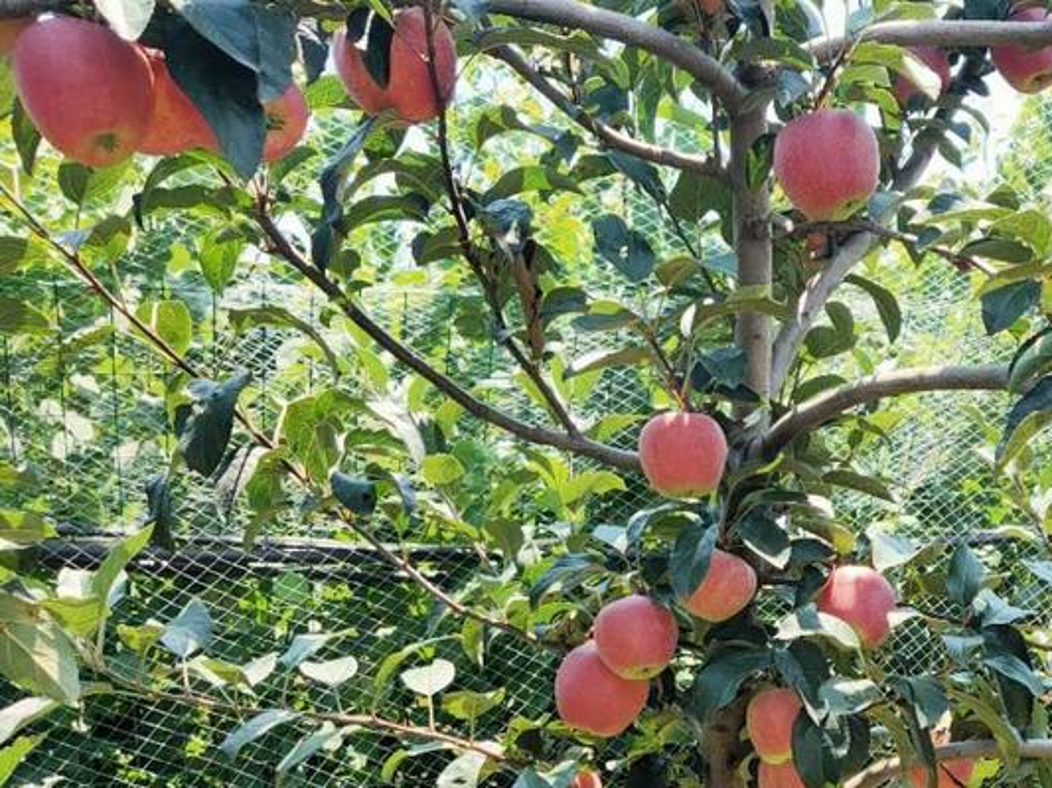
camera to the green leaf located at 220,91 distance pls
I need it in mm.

I'd estimate 1320 millimetres.

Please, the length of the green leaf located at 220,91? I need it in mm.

My estimate is 104 millimetres.

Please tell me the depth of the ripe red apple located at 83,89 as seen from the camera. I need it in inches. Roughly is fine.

53 inches from the camera.

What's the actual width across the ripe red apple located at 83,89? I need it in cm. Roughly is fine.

roughly 8 centimetres

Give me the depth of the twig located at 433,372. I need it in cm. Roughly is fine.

It's roughly 193 centimetres from the lens.

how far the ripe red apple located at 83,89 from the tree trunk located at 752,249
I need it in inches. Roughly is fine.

Approximately 30 inches.

